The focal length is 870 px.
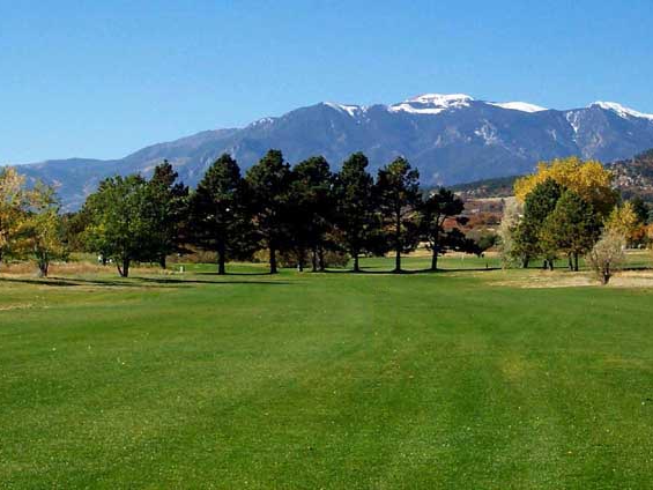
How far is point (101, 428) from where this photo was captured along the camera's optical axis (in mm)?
13742

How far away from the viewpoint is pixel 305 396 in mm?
16543

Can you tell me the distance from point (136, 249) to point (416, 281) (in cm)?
2581

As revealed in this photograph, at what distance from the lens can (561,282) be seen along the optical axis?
70.1m

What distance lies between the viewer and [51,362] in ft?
70.2

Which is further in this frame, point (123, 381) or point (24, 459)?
point (123, 381)

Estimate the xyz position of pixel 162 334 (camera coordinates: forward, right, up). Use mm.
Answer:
(28489, -5248, -2883)

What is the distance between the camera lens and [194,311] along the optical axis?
3928 centimetres

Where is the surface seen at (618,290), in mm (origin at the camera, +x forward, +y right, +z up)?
(56238, 19362, -3032)

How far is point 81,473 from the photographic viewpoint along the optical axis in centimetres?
1112

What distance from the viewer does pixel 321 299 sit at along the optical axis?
157 ft

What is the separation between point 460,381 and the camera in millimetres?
18047

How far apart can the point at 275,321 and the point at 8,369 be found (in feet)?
46.8

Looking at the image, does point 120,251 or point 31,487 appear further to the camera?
point 120,251

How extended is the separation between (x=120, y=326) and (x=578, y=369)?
17.6 metres

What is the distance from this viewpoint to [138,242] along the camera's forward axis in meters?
81.3

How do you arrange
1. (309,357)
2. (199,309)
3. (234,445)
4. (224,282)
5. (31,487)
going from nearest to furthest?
(31,487) → (234,445) → (309,357) → (199,309) → (224,282)

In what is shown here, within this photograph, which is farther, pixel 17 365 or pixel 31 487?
pixel 17 365

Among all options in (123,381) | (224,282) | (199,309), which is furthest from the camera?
(224,282)

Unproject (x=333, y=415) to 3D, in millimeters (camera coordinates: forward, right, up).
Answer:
(14744, 124, -2885)

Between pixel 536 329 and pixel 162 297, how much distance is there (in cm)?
2817

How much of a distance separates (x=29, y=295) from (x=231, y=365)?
33649mm

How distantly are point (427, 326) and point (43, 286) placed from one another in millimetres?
37554
